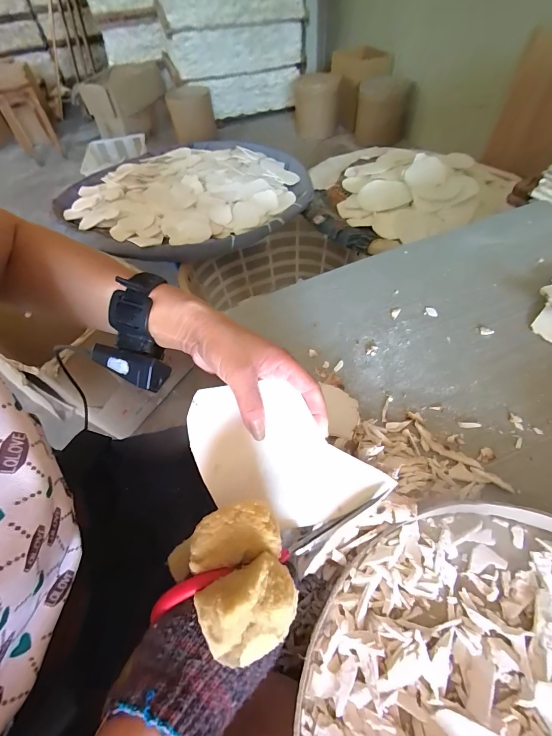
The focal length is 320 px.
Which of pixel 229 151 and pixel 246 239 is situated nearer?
pixel 246 239

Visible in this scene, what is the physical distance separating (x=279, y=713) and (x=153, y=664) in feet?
0.760

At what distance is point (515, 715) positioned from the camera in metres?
0.221

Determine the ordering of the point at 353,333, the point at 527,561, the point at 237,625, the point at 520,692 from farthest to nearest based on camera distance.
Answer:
the point at 353,333
the point at 527,561
the point at 520,692
the point at 237,625

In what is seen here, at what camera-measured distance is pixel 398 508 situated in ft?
0.881

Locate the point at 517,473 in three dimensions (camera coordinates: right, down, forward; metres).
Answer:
(0.239, 0.104, 0.319)

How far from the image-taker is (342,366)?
0.419 meters

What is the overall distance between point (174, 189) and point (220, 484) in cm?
125.1

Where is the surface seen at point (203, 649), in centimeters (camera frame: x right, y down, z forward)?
(-4.1, 15.8, 18.1)

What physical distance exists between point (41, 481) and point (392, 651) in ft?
0.888

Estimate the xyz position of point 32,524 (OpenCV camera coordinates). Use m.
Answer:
(-0.119, 0.077, 0.158)

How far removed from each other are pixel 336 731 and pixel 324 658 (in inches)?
1.48

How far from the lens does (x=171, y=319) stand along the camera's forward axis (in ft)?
0.925

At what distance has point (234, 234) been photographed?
1.012m

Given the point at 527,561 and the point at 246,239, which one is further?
the point at 246,239

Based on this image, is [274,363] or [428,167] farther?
[428,167]

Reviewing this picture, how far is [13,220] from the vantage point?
28.3 cm

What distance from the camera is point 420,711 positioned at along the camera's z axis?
0.736 feet

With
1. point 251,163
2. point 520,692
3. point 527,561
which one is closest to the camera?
point 520,692

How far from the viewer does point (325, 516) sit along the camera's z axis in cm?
25.6

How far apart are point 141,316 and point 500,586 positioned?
0.376 meters

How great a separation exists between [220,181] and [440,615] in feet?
4.459

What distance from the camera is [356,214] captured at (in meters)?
1.029
